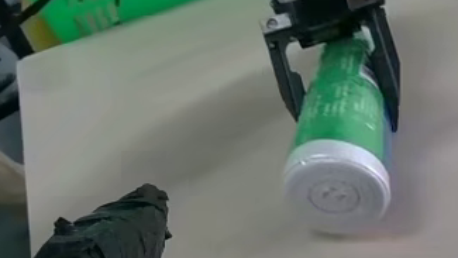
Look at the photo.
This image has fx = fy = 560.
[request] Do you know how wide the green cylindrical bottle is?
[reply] Somewhere near 5.1cm.
